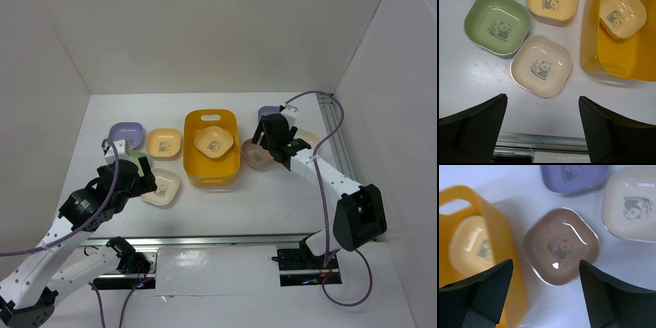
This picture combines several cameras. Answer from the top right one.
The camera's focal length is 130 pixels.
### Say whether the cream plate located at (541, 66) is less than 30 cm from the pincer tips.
yes

